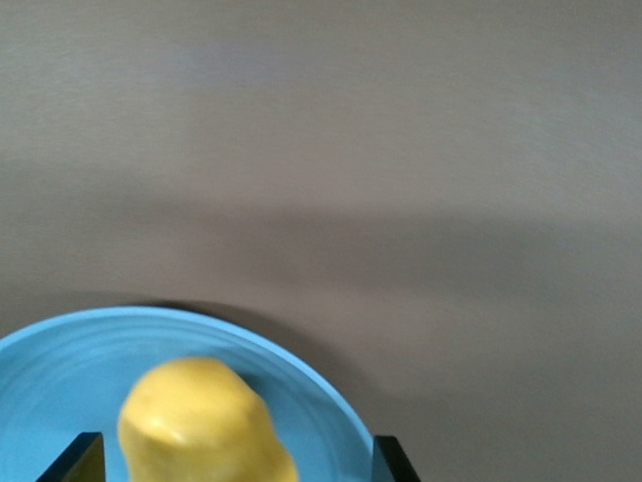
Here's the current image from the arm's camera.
### What distance is the potato near (x=206, y=455) from the camera at? In inches, please. Return JSON.
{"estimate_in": 6}

